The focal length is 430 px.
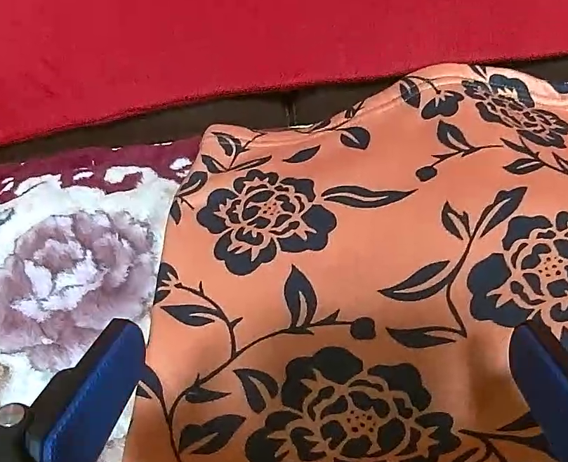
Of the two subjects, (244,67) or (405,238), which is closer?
(405,238)

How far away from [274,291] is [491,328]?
0.10 meters

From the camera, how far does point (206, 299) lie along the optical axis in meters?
0.21

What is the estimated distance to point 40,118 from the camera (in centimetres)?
41.8

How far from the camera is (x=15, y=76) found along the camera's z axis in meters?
0.41

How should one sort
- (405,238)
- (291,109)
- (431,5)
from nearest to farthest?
(405,238) → (431,5) → (291,109)

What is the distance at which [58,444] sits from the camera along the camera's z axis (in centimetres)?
6.6

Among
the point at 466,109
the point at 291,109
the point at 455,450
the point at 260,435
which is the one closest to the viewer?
the point at 455,450

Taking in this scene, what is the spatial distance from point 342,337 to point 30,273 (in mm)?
223

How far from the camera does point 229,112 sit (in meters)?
0.40

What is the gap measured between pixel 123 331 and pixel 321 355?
91 millimetres

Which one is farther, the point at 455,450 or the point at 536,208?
the point at 536,208

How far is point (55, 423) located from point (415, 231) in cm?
16.7

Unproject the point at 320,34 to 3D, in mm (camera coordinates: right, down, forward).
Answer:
(31, -176, 358)

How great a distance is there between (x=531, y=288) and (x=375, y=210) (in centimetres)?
8.8

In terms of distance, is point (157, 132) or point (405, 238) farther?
point (157, 132)

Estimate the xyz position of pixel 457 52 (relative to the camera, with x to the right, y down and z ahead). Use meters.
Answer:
(0.152, -0.157, 0.335)

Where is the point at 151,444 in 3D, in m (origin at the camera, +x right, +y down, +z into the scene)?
(-0.058, 0.091, 0.162)

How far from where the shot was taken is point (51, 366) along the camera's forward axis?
0.719 feet

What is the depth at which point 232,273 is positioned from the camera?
215 millimetres

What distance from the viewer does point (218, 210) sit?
0.816 feet

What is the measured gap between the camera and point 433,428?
137 mm

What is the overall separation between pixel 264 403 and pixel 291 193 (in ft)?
0.39
